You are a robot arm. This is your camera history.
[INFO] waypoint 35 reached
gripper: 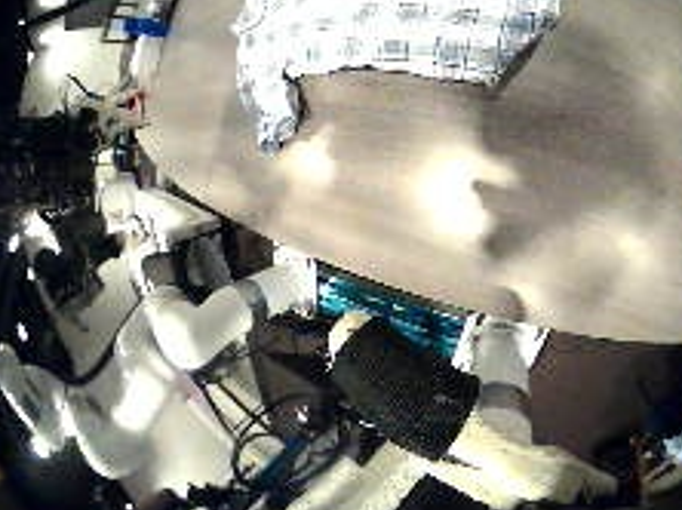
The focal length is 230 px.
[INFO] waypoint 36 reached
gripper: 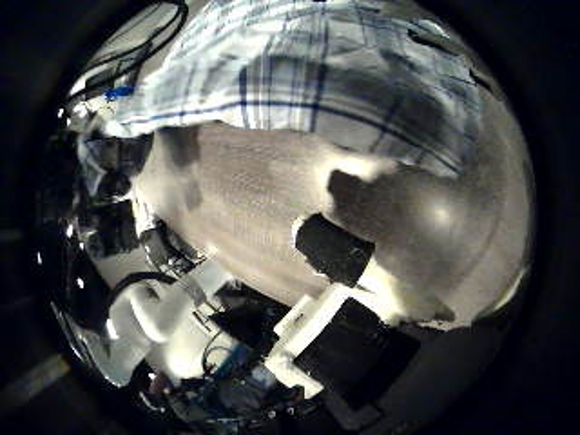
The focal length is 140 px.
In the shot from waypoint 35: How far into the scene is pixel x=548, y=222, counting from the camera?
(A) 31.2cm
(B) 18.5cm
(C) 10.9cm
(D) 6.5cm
(B) 18.5cm
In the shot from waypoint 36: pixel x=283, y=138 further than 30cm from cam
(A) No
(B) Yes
(A) No
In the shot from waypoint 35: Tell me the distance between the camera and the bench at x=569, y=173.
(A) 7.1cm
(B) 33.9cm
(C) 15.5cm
(C) 15.5cm
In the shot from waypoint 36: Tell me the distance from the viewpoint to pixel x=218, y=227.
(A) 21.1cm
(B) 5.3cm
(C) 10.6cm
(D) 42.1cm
(A) 21.1cm
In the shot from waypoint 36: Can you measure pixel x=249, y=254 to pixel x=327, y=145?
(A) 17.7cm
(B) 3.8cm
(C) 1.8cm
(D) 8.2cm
(A) 17.7cm
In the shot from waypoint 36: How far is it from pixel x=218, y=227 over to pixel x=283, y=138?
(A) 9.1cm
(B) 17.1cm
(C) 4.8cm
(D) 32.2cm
(B) 17.1cm
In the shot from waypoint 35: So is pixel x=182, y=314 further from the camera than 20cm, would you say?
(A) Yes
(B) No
(A) Yes
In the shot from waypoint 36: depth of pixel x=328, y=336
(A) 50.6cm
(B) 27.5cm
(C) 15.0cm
(B) 27.5cm
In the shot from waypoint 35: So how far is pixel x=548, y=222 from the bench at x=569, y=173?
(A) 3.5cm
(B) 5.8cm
(B) 5.8cm
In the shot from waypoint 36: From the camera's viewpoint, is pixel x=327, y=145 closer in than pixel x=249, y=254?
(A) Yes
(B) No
(A) Yes
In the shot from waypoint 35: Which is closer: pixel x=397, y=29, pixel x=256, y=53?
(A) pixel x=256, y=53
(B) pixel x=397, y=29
(B) pixel x=397, y=29
